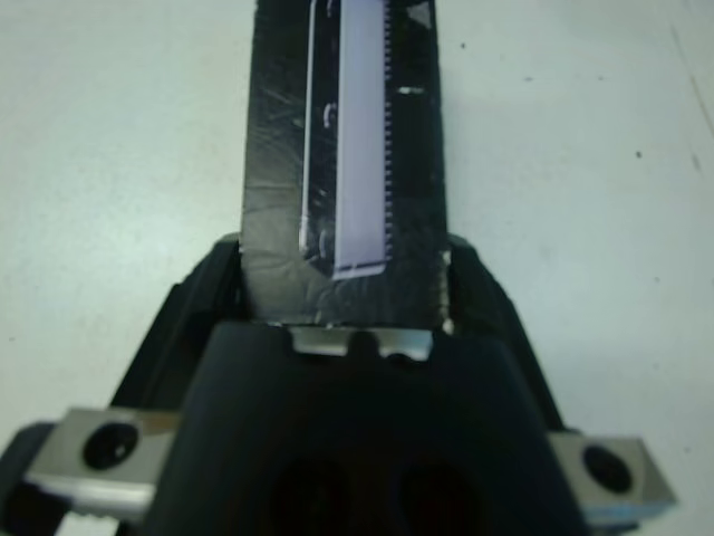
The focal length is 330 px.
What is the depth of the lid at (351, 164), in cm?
9.4
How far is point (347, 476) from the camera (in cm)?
4.0
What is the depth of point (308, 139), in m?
0.096
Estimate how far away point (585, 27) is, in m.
0.147
